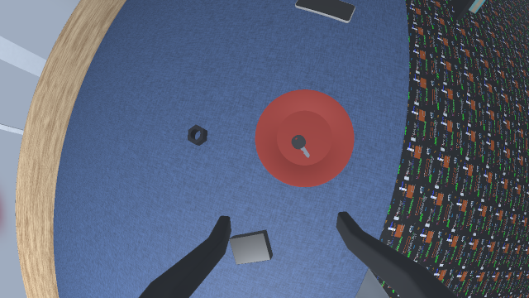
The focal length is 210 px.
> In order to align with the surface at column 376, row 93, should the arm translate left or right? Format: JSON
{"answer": "right"}
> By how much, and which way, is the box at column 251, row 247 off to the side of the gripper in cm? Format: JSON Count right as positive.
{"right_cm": -3.9}
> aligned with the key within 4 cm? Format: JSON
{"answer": false}
